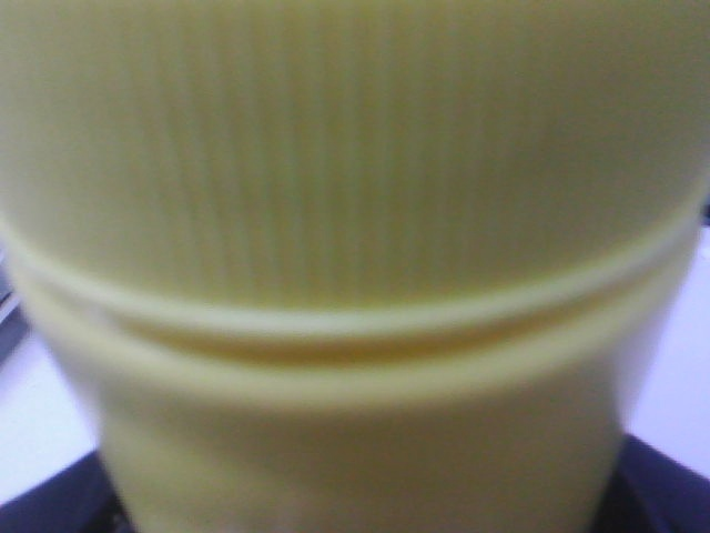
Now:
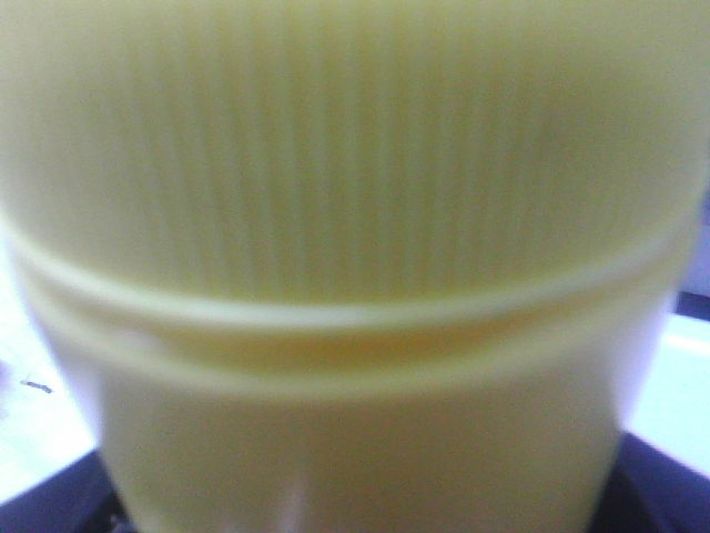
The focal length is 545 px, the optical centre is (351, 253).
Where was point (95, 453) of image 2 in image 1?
on the gripper
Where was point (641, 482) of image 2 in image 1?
on the gripper
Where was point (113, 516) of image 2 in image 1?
on the gripper
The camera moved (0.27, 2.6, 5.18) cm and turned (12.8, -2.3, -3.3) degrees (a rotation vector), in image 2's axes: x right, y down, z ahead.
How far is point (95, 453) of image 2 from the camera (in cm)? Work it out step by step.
Same point in image 1: it moves with the camera, so can't triangulate
Estimated depth: about 8.4 cm
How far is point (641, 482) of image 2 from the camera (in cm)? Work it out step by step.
Same point in image 1: it moves with the camera, so can't triangulate
Estimated depth: about 7.0 cm
